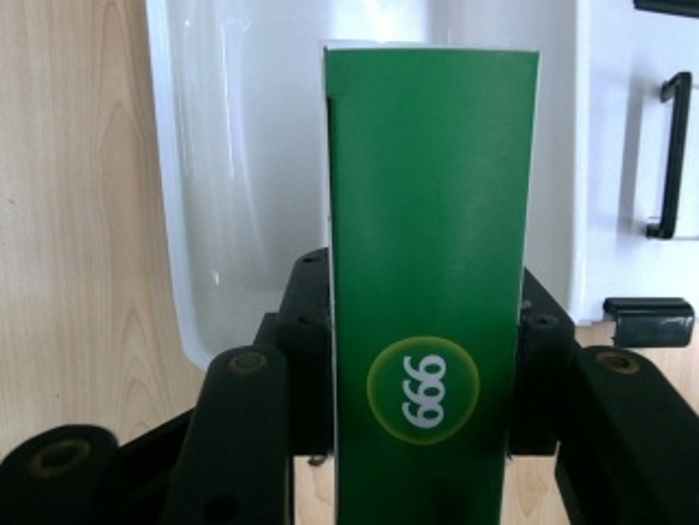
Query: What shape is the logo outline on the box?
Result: A circle
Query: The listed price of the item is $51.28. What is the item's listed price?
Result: $51.28
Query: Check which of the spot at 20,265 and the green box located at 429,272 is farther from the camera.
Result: The spot at 20,265
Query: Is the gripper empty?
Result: No, it is holding a green box.
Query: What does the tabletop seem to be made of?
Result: Light-coloured wood
